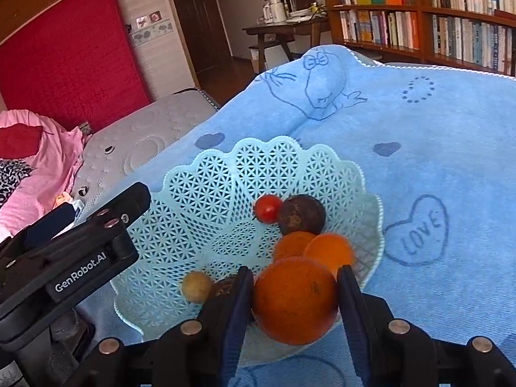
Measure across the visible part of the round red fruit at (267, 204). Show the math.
Physical size: about 2.6 cm
Edges: (262, 222), (271, 194)
Apparent size = sqrt((271 - 262)^2 + (222 - 194)^2) = 29 px
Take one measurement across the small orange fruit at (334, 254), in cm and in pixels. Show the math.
Physical size: about 2.8 cm
Edges: (313, 239), (349, 265)
Apparent size = sqrt((349 - 313)^2 + (265 - 239)^2) = 44 px
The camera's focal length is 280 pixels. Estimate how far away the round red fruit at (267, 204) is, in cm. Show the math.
Distance = focal length * physical size / apparent size = 280 * 2.6 / 29 = 25.1 cm
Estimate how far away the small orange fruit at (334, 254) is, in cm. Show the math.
Distance = focal length * physical size / apparent size = 280 * 2.8 / 44 = 17.8 cm
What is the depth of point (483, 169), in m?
0.255
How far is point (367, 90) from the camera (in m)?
0.429
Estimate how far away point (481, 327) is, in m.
0.152
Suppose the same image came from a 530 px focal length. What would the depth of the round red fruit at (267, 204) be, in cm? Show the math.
Distance = focal length * physical size / apparent size = 530 * 2.6 / 29 = 47.5 cm
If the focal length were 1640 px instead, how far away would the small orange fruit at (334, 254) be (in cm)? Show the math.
Distance = focal length * physical size / apparent size = 1640 * 2.8 / 44 = 104.4 cm
